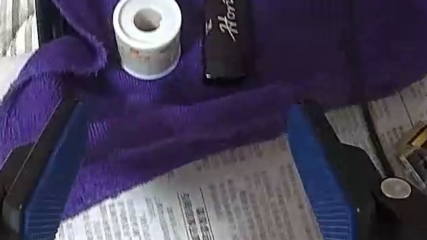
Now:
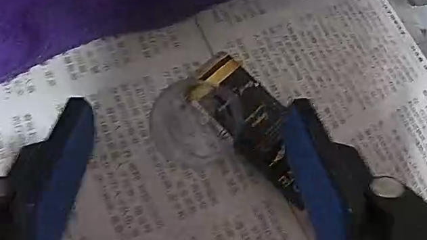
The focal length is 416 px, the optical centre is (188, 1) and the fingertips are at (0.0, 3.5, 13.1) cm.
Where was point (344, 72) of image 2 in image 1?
out of view
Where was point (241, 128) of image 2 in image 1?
out of view
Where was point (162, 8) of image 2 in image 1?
[383, 87]
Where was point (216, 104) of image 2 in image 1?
[418, 160]
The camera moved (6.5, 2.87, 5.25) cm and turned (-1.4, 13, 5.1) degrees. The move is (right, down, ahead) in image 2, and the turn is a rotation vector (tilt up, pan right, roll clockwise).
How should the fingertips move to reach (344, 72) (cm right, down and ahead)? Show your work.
Same point in image 1: out of view, so can't triangulate
Depth by eye ≈ 16.2 cm
Right of the camera ≈ 6.5 cm
Down from the camera ≈ 2.9 cm
Offset = (right, down, depth) - fingertips = (6.5, 2.9, 16.2) - (0.0, 3.5, 13.1) = (6.5, -0.6, 3.1) cm
Between the fingers? no
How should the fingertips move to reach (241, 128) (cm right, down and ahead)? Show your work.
Same point in image 1: out of view, so can't triangulate
Depth by eye ≈ 13.1 cm
Right of the camera ≈ 1.7 cm
Down from the camera ≈ 4.2 cm
Offset = (right, down, depth) - fingertips = (1.7, 4.2, 13.1) - (0.0, 3.5, 13.1) = (1.7, 0.7, 0.0) cm
Between the fingers? yes
